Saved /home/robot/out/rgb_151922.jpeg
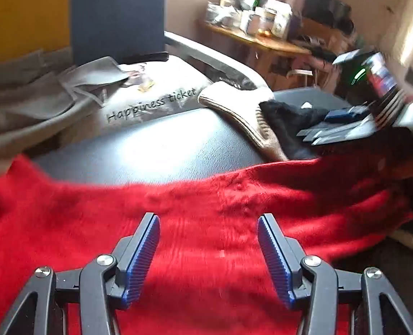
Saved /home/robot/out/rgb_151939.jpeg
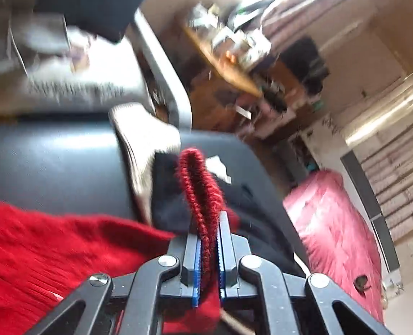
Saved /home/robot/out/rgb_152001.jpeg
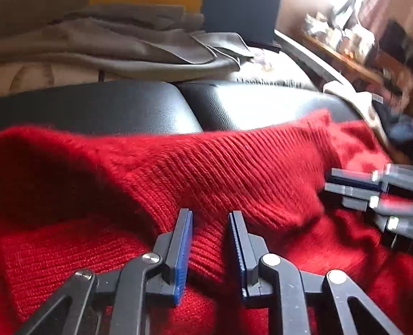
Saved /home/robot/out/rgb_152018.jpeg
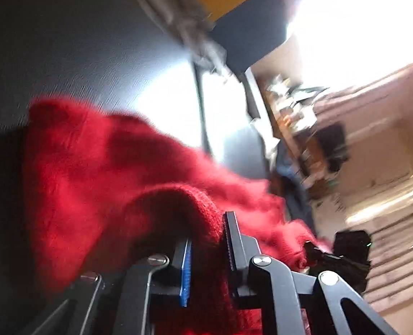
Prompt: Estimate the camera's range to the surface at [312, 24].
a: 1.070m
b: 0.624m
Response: a: 1.070m

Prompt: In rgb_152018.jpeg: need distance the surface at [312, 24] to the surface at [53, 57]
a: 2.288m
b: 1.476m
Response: b: 1.476m

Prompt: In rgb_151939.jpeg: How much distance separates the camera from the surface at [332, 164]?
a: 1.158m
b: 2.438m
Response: b: 2.438m

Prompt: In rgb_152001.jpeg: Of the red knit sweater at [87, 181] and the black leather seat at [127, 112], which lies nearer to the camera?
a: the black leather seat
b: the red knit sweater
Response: b: the red knit sweater

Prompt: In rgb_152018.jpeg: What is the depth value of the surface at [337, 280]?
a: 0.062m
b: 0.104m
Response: a: 0.062m

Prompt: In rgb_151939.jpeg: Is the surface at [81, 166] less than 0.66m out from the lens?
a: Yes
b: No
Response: a: Yes

